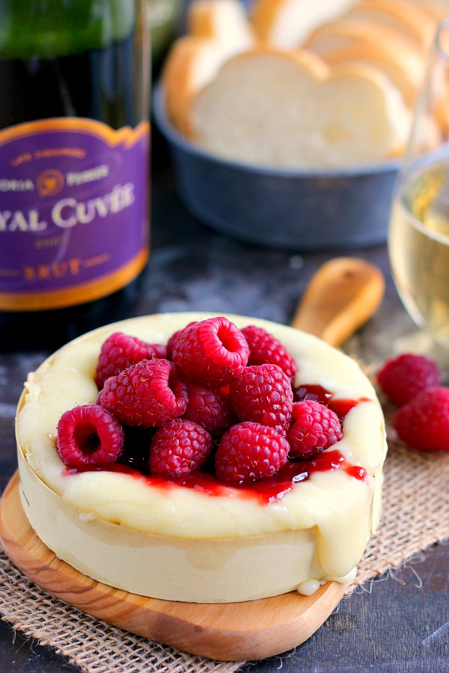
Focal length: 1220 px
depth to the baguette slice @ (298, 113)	0.548 m.
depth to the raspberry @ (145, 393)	0.349 m.
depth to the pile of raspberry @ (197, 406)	0.361 m.
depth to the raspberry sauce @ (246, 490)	0.347 m.
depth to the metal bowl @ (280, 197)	0.547 m.
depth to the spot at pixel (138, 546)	0.345 m.
